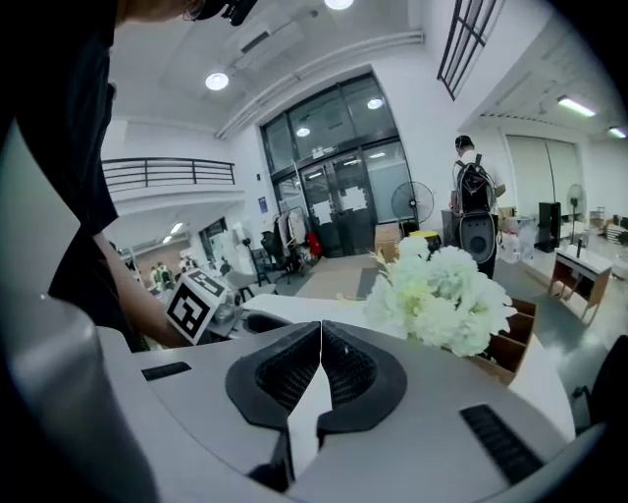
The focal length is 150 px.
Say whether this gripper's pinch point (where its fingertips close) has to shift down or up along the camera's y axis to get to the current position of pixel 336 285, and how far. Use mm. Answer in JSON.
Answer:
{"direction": "down", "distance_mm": 514}

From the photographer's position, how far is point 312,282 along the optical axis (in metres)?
2.71

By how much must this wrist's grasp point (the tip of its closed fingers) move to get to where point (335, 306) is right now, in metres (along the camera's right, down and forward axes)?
(0.060, 0.176, 0.483)

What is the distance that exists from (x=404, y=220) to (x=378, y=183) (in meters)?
1.01

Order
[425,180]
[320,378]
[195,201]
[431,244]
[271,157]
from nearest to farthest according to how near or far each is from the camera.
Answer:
1. [320,378]
2. [431,244]
3. [425,180]
4. [195,201]
5. [271,157]

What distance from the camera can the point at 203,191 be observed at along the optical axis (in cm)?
297.4

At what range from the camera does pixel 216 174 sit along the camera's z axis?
3540 mm

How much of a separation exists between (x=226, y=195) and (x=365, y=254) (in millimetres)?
4124

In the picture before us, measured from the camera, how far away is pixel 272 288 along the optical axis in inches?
68.15

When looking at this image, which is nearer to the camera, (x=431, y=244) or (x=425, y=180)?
(x=431, y=244)

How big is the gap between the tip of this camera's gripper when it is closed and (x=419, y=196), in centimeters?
323.1

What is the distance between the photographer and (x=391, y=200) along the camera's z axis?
3017 mm

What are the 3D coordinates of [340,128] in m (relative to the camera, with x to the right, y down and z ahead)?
(0.450, -2.944, 2.958)

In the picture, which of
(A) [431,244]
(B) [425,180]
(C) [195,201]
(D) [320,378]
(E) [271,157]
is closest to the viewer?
(D) [320,378]

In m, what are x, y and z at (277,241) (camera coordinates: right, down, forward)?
(-0.890, -0.187, 2.856)

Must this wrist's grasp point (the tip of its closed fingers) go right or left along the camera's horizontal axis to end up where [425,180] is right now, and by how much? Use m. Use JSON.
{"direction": "right", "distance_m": 2.002}

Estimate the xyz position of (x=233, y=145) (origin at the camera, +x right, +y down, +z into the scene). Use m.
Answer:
(-2.921, -3.432, 3.829)

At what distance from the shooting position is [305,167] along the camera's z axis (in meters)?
3.51

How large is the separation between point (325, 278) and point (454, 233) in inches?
92.79

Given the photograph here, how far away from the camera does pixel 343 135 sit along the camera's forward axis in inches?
117.40

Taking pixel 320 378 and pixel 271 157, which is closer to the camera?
pixel 320 378

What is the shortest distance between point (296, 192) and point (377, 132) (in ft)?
8.07

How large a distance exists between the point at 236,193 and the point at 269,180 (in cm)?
110.0

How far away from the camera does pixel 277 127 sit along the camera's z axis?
3541 millimetres

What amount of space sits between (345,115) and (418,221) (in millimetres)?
3000

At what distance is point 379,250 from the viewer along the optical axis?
2.55 meters

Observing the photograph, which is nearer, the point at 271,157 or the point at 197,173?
the point at 197,173
